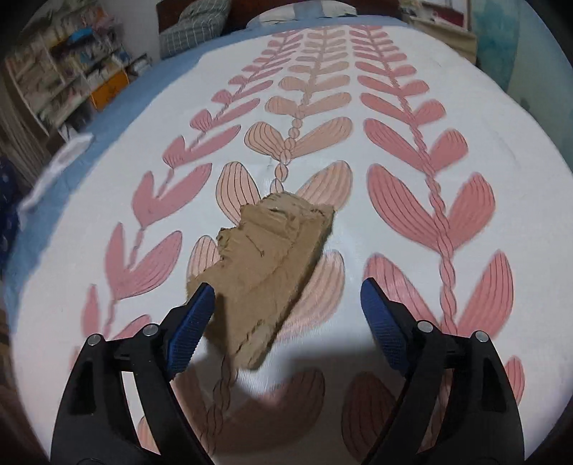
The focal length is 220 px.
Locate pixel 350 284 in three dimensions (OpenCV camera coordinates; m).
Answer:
(0.035, 0.028, 0.114)

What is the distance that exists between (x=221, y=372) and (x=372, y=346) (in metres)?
0.082

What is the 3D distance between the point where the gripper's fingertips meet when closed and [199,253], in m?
0.064

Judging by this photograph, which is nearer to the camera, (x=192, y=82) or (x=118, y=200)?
(x=118, y=200)

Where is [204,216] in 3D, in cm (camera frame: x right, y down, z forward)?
(-6.3, -1.1, 16.5)

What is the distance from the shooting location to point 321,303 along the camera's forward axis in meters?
0.111

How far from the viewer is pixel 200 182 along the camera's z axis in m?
0.191

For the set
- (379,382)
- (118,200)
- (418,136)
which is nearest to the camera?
(379,382)

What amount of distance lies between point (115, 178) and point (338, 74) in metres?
0.374

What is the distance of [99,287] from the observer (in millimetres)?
151

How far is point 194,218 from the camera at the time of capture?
6.54 inches

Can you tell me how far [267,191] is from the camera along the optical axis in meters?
0.166

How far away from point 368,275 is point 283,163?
0.115 meters

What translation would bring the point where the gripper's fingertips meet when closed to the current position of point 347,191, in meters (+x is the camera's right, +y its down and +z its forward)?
(0.043, -0.063, 0.018)

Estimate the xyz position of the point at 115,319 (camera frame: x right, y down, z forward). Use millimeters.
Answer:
(-138, 71, 130)

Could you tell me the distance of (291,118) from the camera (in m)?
0.220

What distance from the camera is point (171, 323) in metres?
0.076

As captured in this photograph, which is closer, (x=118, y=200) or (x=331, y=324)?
(x=331, y=324)

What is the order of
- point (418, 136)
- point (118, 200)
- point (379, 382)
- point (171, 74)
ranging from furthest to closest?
point (171, 74)
point (118, 200)
point (418, 136)
point (379, 382)

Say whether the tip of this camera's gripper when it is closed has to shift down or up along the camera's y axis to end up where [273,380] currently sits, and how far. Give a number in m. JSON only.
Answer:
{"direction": "down", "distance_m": 0.042}

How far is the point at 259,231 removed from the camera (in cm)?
13.1

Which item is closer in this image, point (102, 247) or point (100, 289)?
point (100, 289)

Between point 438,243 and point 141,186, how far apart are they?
287 mm

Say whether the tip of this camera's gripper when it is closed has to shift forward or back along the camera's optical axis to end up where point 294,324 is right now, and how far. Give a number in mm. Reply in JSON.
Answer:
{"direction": "back", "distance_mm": 22}

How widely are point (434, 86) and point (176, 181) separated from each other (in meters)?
0.372

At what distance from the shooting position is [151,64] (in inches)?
60.75

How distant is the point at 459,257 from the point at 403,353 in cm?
7.9
